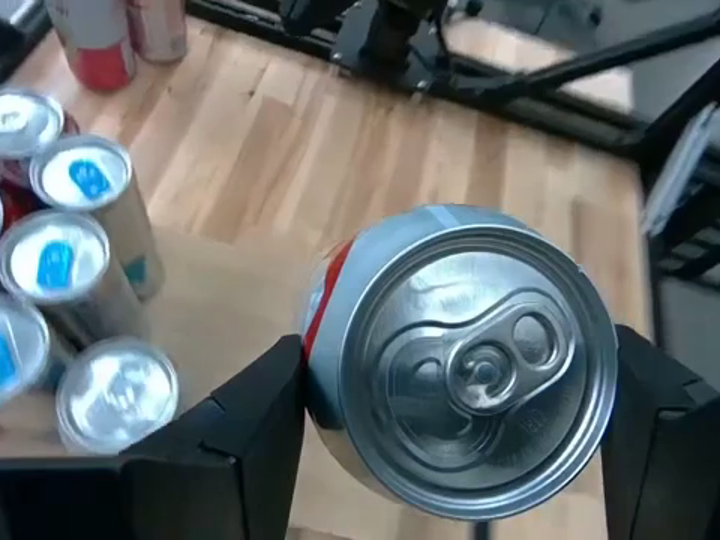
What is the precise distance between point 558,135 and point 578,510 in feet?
2.092

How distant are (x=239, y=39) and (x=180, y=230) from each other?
278 mm

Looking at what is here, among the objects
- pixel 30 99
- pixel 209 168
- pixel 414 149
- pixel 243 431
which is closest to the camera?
pixel 243 431

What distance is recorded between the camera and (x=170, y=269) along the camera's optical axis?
0.396 metres

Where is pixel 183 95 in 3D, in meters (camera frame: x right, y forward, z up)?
(-0.196, 0.539, 0.194)

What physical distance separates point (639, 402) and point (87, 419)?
0.233 metres

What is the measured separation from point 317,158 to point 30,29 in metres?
0.329

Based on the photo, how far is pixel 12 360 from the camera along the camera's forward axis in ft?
0.720

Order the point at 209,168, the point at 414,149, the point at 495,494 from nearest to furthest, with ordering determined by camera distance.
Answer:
the point at 495,494 < the point at 209,168 < the point at 414,149

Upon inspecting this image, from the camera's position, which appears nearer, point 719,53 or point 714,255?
point 719,53

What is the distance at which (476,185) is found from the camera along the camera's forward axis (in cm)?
56.7

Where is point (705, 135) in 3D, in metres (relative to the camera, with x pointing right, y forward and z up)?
(0.397, 0.553, 0.154)

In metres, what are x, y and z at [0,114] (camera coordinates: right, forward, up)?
(-0.216, 0.290, 0.093)

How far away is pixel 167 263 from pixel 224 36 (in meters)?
0.339

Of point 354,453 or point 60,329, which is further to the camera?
point 60,329

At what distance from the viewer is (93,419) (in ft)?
0.739

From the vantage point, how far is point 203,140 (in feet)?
1.695

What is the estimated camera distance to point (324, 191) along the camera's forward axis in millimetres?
520

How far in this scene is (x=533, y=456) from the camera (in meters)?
0.085

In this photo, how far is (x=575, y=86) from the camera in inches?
26.22

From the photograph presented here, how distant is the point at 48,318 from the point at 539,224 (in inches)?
19.24

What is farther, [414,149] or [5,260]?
[414,149]

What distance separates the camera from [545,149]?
2.026 feet
